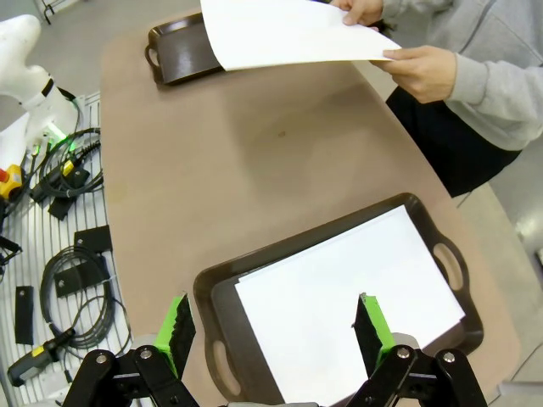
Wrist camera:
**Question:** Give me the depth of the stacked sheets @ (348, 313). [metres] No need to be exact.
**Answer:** 0.43 m

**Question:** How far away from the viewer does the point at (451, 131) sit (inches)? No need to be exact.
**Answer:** 24 in

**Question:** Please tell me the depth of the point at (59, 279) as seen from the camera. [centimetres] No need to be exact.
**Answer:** 59 cm

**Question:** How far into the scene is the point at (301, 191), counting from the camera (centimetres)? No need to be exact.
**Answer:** 52 cm

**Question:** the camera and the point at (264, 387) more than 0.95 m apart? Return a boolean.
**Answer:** false

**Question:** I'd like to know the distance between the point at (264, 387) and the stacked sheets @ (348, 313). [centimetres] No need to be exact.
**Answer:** 16 cm

